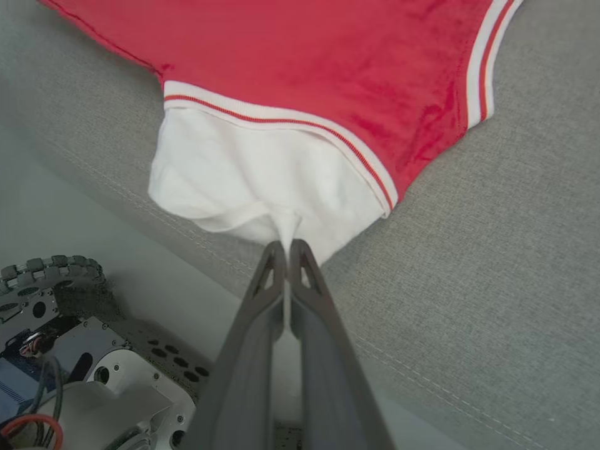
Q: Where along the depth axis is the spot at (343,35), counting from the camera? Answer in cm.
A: 19.3 cm
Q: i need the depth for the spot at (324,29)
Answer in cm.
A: 19.5 cm
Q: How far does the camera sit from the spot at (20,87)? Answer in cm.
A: 26.7 cm
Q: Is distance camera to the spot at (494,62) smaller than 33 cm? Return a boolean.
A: true
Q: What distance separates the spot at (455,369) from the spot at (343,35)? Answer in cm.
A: 21.2 cm
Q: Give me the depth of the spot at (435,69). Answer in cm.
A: 18.6 cm
